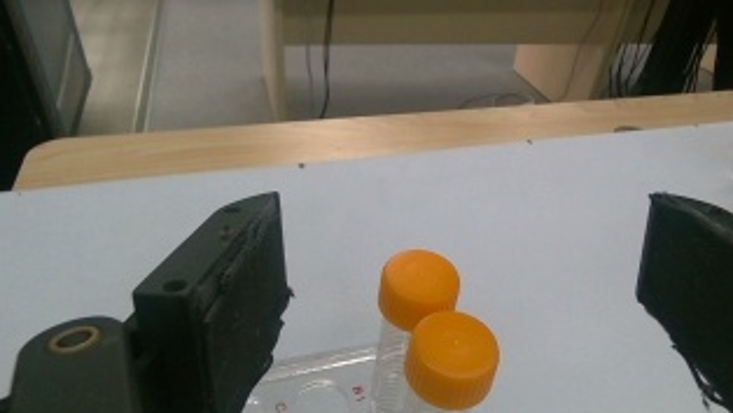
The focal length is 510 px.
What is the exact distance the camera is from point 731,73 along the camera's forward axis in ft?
4.193

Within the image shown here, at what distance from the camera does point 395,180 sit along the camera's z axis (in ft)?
1.244

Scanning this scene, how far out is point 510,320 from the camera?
27.6cm

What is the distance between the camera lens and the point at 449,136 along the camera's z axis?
479 millimetres

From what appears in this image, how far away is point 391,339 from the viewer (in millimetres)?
137

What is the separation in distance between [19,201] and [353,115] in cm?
163.5

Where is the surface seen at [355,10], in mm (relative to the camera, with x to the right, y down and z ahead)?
(-26, -567, 1482)

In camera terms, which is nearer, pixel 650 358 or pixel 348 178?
pixel 650 358

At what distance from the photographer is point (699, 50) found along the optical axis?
4.444ft

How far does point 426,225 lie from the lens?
1.113 feet

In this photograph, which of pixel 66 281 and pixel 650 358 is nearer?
pixel 650 358

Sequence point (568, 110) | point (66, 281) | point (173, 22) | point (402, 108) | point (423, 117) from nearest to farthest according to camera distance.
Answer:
point (66, 281) → point (423, 117) → point (568, 110) → point (402, 108) → point (173, 22)

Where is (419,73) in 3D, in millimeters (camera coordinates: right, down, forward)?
(240, -596, 2272)

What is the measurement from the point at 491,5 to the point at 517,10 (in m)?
0.093

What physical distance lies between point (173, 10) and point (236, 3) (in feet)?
1.095

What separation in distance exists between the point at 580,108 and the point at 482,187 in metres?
0.247

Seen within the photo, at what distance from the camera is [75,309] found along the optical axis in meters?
0.269

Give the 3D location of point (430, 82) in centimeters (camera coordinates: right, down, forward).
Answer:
(28.5, -54.0, 220.8)

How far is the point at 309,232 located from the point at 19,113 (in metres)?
1.220

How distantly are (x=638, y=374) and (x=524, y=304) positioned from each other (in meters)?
0.069

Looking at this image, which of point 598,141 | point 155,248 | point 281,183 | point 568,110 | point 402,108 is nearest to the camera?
point 155,248

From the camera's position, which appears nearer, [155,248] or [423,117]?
[155,248]

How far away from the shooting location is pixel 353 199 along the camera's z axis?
1.171 feet
